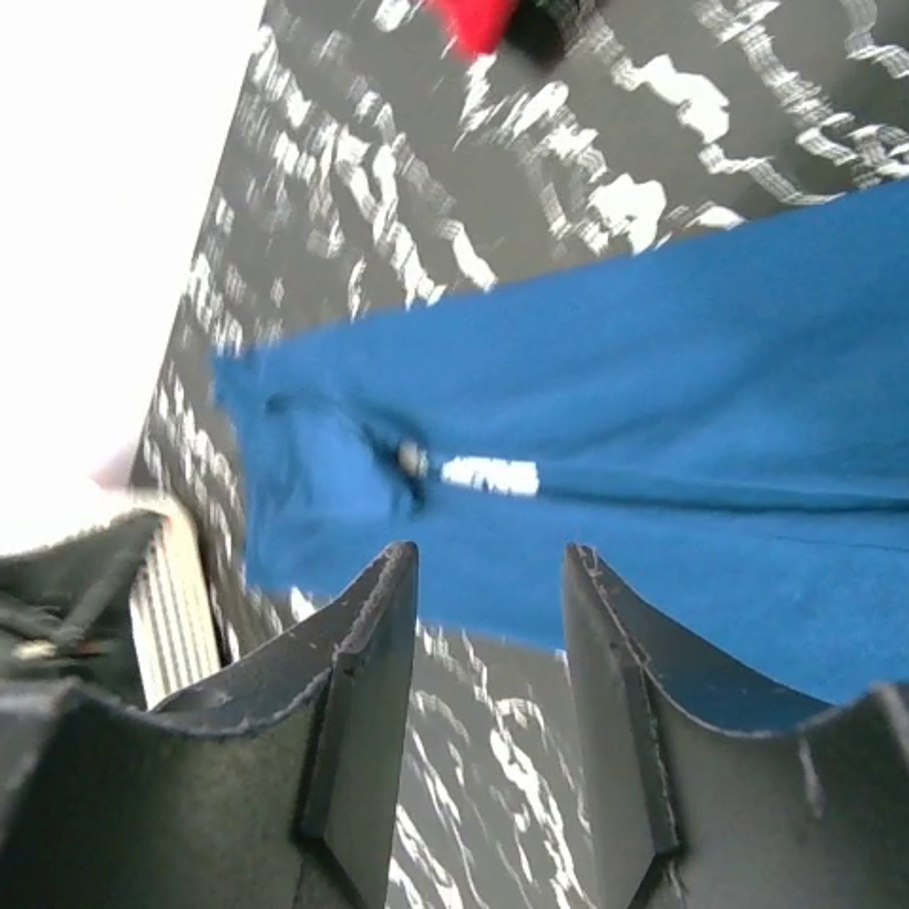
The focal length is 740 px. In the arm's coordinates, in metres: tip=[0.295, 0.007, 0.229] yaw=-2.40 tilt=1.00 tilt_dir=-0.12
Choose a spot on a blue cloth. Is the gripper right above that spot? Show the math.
Blue cloth: at (815, 417)
Going straight down, the gripper lands at: (861, 443)
Error right in the image ≈ -0.017 m
Error up in the image ≈ 0.009 m
Image right, in the arm's axes = (cos(yaw), sin(yaw)) = (cos(-2.40), sin(-2.40)) = (-0.737, -0.675)
Image up, in the arm's axes = (-sin(yaw), cos(yaw)) = (0.675, -0.737)
Move = error right × image right + error up × image up = -0.017 × (-0.737, -0.675) + 0.009 × (0.675, -0.737) = (0.019, 0.005) m
Goal = tip + move = (0.295, 0.007) + (0.019, 0.005) = (0.314, 0.012) m
Length of the move = √(0.019² + 0.005²) = 0.01965 m
Lined up (within 0.02 m)? 0.01965 < 0.02, so yes
